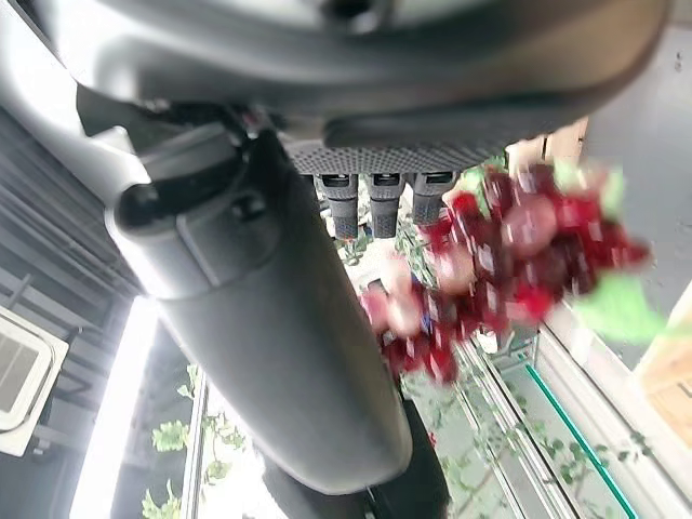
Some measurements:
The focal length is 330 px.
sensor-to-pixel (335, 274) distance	6.8 centimeters
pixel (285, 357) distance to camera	6.3 centimeters
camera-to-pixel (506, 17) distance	4.0 centimeters
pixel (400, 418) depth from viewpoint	9.0 centimeters
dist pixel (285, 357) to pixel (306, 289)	1.4 centimeters
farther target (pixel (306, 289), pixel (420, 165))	Pixel (420, 165)
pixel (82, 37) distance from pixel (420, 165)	6.9 centimeters
